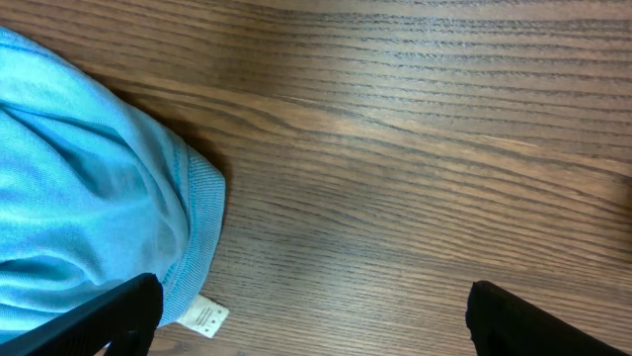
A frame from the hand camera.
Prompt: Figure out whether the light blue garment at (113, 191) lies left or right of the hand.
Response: left

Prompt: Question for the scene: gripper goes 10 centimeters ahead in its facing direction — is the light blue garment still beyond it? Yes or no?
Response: no

